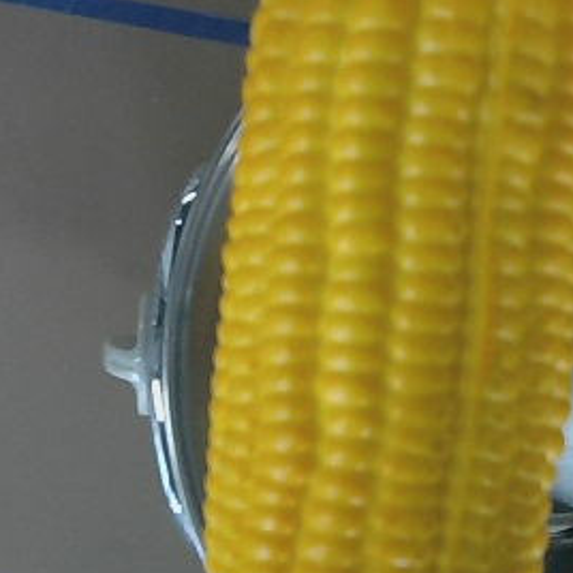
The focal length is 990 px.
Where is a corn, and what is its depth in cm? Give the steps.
Pixel: (405, 261)
Opposite edges: (216, 362), (566, 403)
Span in pixels = √((566 - 216)² + (403 - 362)²) = 352 px
True span ≈ 4.9 cm
Depth = focal length · true span / span in pixels = 990 · 4.9 / 352 = 13.8 cm
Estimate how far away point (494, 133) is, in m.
0.129
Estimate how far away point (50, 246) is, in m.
0.394
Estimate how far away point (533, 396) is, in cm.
13.3
